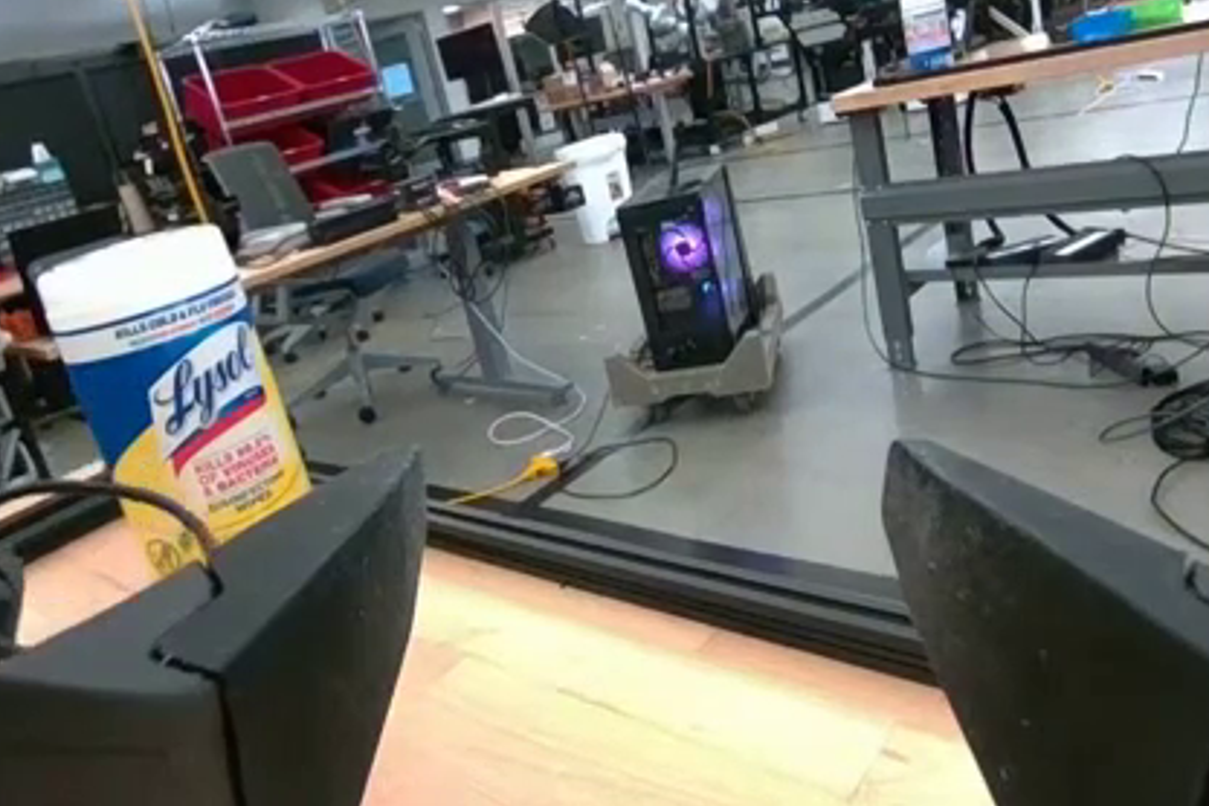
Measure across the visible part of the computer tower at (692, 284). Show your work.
Real size ~ 47.8 cm
Endpoints: (672, 194), (711, 363)
Apparent size = sqrt((711 - 672)**2 + (363 - 194)**2) = 173 px
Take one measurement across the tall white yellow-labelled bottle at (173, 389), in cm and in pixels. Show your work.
Real size ~ 9.8 cm
Endpoints: (87, 418), (263, 359)
Apparent size = sqrt((263 - 87)**2 + (418 - 359)**2) = 186 px
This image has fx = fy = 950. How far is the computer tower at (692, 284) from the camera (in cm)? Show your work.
Depth = focal length * real size / apparent size = 950 * 47.8 / 173 = 262.5 cm
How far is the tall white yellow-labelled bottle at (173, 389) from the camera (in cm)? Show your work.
Depth = focal length * real size / apparent size = 950 * 9.8 / 186 = 50.1 cm
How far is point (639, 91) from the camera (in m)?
4.671
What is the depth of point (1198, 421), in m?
1.994
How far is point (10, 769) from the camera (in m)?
0.040
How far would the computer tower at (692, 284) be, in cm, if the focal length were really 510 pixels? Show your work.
Depth = focal length * real size / apparent size = 510 * 47.8 / 173 = 140.9 cm
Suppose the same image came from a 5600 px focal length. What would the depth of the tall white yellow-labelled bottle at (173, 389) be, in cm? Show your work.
Depth = focal length * real size / apparent size = 5600 * 9.8 / 186 = 295.1 cm
